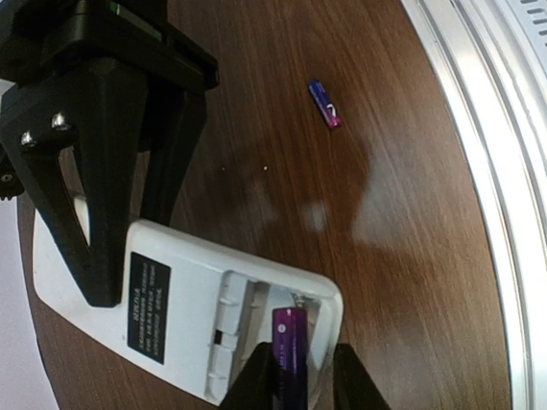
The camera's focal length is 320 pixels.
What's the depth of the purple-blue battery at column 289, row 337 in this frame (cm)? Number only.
8.5
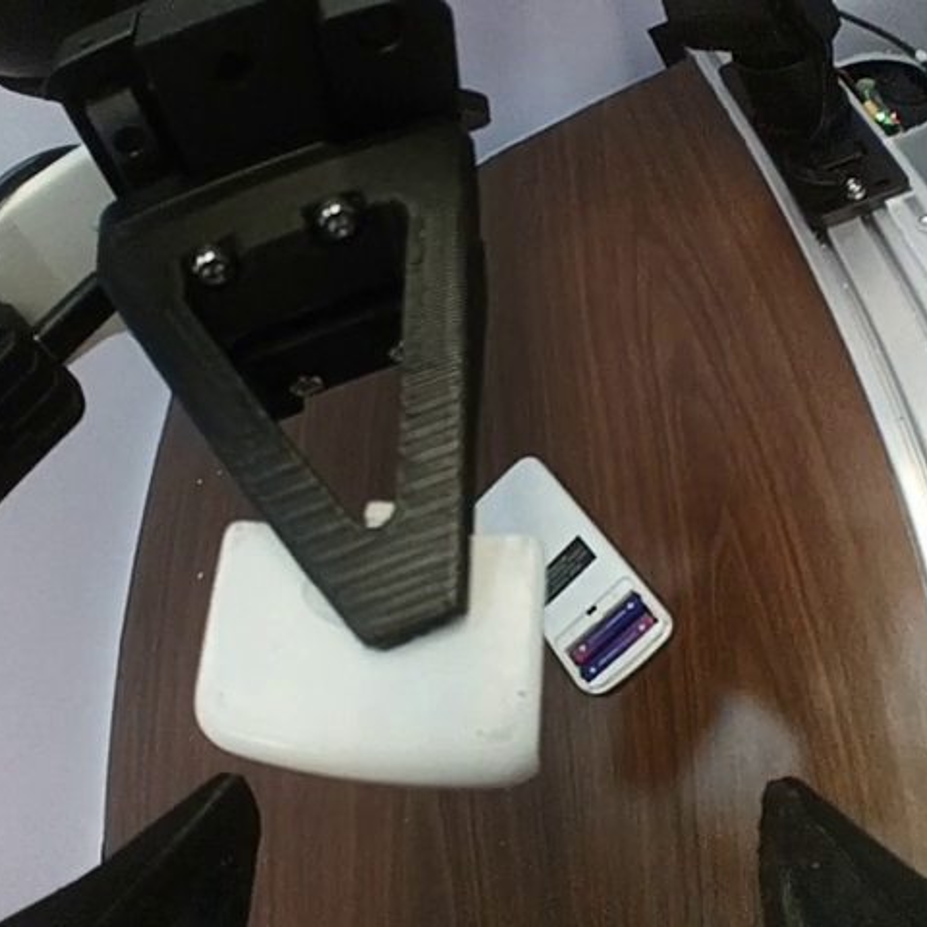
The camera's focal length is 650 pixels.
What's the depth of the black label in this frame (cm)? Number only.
31.9
